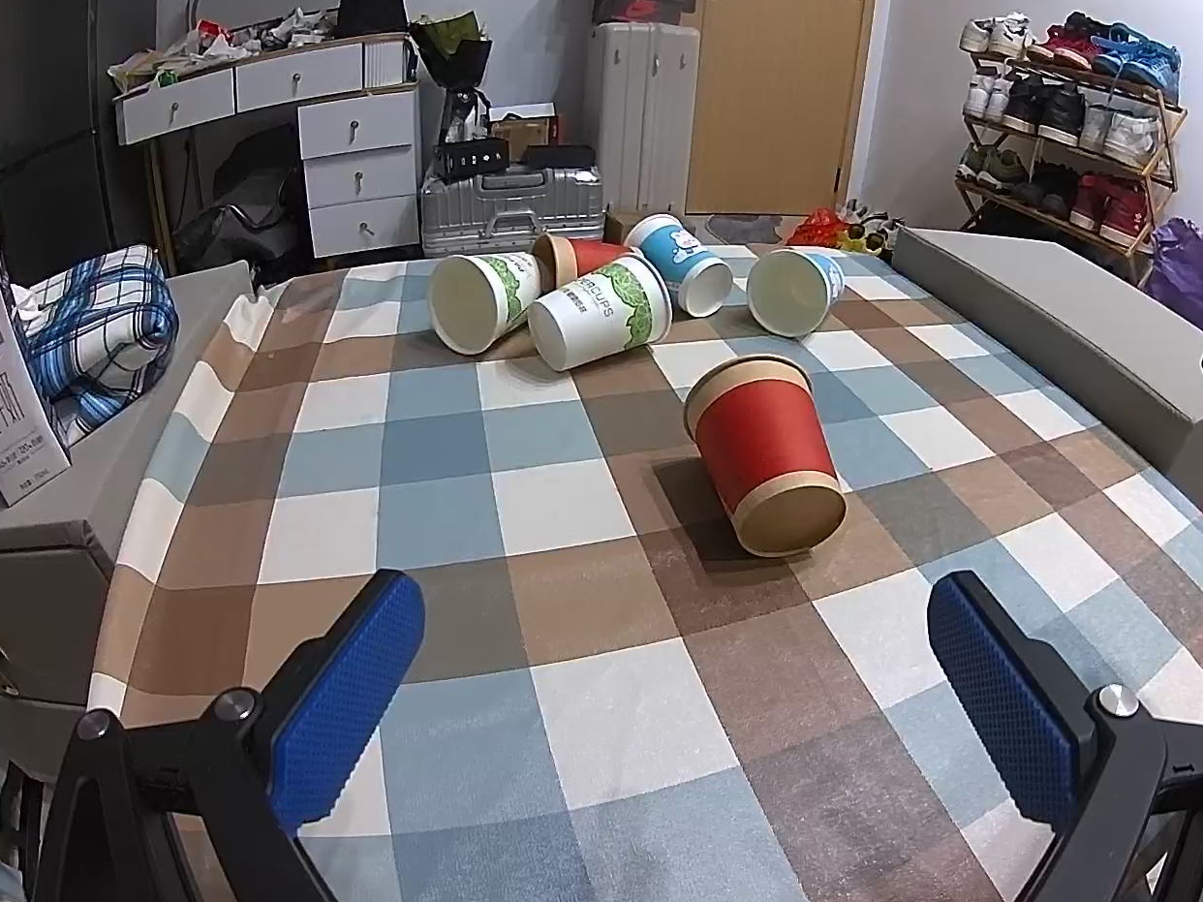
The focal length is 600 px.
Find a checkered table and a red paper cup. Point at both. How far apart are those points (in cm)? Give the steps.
Checkered table: pixel (482, 483), depth ≈ 30.4 cm
Red paper cup: pixel (765, 451), depth ≈ 26.5 cm
Offset across the image ≈ 14.4 cm
Depth offset = 30.4 - 26.5 = 3.9 cm
Straight-line distance = sqrt(offset across the image^2 + depth offset^2) = sqrt(14.4^2 + 3.9^2) = 14.9 cm
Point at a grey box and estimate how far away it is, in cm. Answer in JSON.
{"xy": [1064, 328], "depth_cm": 46.1}
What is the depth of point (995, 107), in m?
1.33
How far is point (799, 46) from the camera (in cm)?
201.7
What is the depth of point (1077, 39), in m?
1.07
